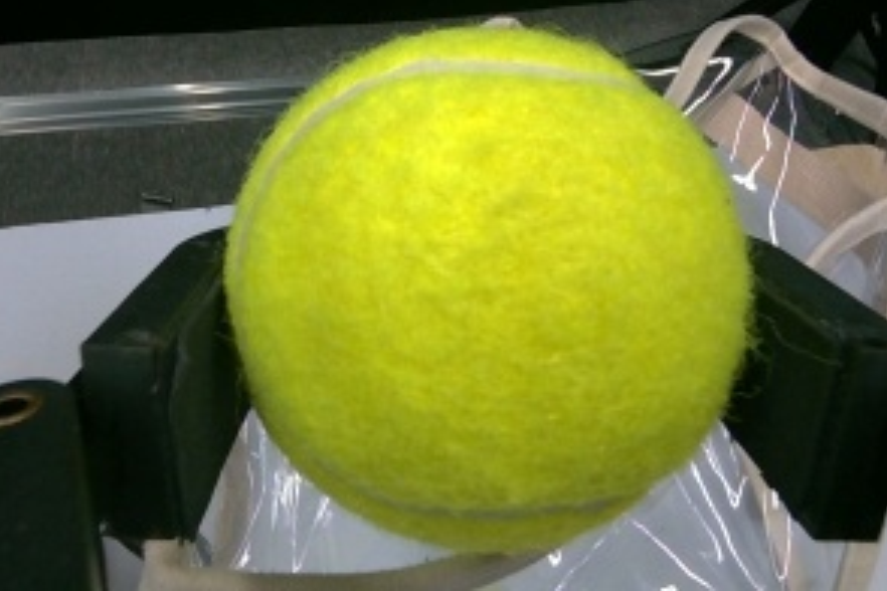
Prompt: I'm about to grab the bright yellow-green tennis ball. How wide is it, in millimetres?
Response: 60 mm

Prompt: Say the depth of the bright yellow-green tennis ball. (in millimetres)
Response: 64 mm

